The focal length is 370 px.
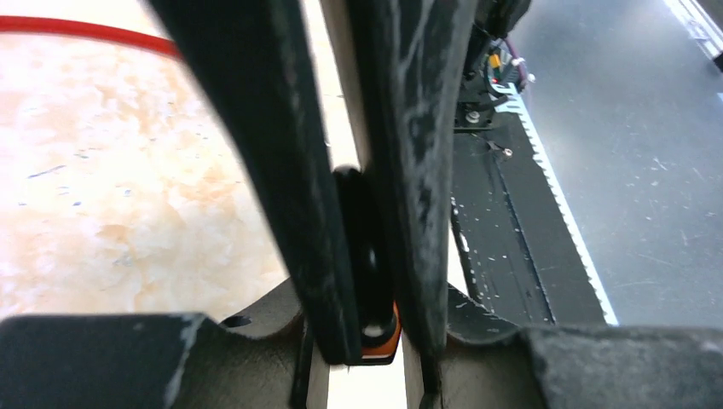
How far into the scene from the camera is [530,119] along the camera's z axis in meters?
0.427

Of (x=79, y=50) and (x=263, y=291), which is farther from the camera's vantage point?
(x=79, y=50)

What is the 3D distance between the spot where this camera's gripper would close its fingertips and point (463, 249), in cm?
20.5

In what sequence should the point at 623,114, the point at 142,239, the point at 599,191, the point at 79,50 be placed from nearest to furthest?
1. the point at 142,239
2. the point at 79,50
3. the point at 599,191
4. the point at 623,114

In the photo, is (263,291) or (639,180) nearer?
(263,291)

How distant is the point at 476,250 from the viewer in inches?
13.16

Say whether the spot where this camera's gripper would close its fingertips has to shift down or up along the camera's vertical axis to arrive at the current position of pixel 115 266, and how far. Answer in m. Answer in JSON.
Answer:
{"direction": "down", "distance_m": 0.026}

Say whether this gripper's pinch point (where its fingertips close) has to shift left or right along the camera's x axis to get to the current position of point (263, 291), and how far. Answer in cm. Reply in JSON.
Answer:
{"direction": "left", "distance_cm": 7.9}

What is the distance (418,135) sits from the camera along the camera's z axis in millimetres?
41

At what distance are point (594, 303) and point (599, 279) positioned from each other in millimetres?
28

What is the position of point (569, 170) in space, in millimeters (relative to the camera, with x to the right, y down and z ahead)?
(221, -37, 402)

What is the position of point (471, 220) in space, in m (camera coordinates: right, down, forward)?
(0.098, 0.015, 0.349)

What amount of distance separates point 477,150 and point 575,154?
0.122 m

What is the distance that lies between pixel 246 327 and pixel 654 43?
2.422ft

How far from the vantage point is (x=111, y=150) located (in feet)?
1.006

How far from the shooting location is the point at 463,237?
1.112 ft

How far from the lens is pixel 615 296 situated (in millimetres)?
340

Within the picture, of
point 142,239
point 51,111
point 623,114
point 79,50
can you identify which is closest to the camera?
point 142,239

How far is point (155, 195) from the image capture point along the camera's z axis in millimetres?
297

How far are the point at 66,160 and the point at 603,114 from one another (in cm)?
57.0

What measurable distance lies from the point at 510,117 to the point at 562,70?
13.9 centimetres

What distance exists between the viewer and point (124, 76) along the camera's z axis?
34.3 centimetres

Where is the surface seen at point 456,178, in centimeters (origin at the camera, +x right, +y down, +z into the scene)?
(8.9, -2.6, 36.7)

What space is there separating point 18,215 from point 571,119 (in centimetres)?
54.5

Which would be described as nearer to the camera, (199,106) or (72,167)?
(72,167)

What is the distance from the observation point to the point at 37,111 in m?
0.309

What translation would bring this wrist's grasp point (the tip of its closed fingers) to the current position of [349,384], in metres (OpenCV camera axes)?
(-0.013, 0.110, 0.115)
